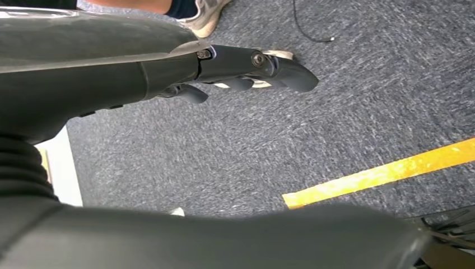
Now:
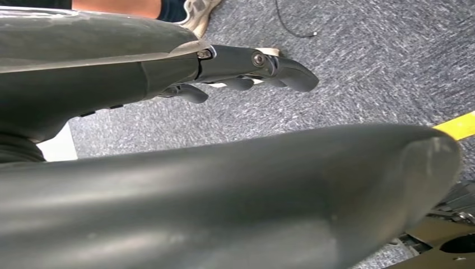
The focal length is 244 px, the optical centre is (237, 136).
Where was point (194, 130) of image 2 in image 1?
[195, 131]
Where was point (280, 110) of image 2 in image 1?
[288, 116]
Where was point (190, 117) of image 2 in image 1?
[192, 117]
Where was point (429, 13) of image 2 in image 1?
[457, 25]
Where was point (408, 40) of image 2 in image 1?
[432, 52]
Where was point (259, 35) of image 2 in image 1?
[272, 36]
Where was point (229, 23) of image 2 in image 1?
[241, 22]
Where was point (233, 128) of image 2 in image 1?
[237, 131]
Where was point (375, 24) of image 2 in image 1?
[397, 33]
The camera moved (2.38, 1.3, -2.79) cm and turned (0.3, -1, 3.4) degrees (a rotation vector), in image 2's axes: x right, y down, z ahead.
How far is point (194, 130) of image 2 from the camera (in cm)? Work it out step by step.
In image 1: (195, 131)
Lens distortion: small
With the camera's turn undone = (195, 131) rotated by (-0.3, 1, -3.4) degrees = (199, 135)
Disparity in x = 199 - 194 = 5 px, too small to triangulate
Estimated depth ≈ 77.1 cm
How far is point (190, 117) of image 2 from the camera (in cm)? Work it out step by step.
In image 1: (192, 117)
Lens distortion: small
With the camera's turn undone = (192, 117) rotated by (-0.3, 1, -3.4) degrees = (195, 121)
Disparity in x = 195 - 190 = 5 px, too small to triangulate
Estimated depth ≈ 78.2 cm
